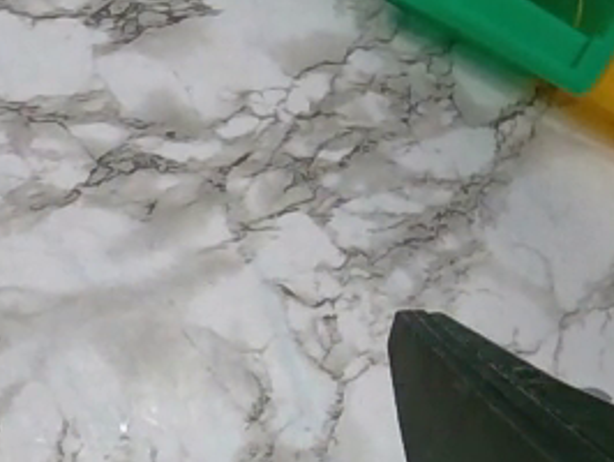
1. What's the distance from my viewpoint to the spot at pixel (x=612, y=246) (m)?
approx. 0.500 m
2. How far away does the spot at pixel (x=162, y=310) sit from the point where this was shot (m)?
approx. 0.324 m
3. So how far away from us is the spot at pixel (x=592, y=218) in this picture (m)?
approx. 0.500 m
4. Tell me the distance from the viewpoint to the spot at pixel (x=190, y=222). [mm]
approx. 348 mm
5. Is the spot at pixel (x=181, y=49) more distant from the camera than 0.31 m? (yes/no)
yes
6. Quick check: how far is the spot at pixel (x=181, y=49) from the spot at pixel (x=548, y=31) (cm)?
approx. 19.6 cm
